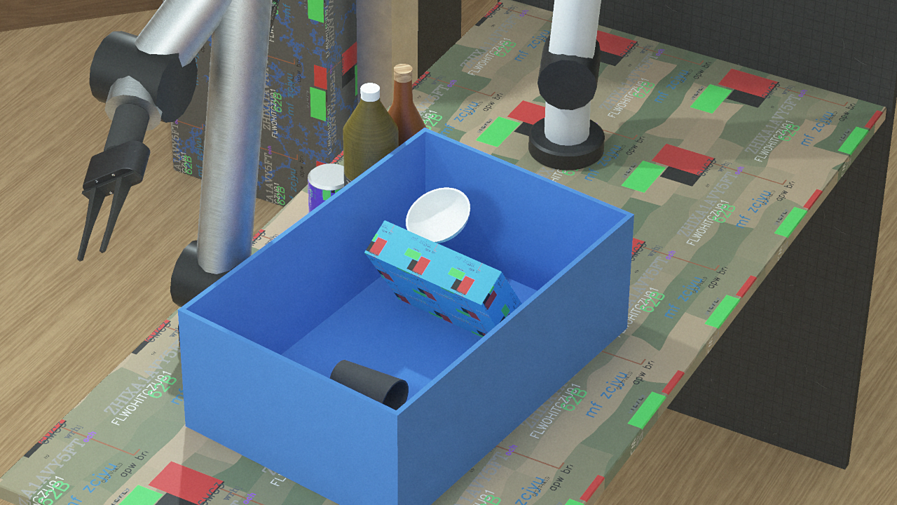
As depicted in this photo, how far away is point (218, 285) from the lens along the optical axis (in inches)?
150.75

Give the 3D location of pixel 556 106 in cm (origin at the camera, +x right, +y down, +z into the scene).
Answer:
(18.3, -24.6, 440.7)

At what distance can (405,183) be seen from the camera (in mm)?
4170

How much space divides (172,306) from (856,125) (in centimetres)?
165.4

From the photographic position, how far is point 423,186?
13.849ft

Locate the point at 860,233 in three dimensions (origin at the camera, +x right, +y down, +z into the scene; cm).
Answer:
(76.2, -3.6, 481.5)

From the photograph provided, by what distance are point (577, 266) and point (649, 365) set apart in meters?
0.250

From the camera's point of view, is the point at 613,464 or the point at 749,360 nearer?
the point at 613,464

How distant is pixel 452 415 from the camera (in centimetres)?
372.6

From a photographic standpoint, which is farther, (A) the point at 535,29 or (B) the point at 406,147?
(A) the point at 535,29

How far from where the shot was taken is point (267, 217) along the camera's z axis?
5.812 m

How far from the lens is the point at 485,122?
4590 millimetres

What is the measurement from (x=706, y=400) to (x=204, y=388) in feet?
5.396

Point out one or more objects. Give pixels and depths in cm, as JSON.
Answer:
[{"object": "cup", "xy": [371, 384], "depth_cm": 389.1}]

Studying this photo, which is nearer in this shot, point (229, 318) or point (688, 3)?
point (229, 318)

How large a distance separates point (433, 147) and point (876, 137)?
0.948 metres

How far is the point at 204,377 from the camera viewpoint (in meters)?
3.820

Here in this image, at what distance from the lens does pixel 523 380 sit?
12.716 feet
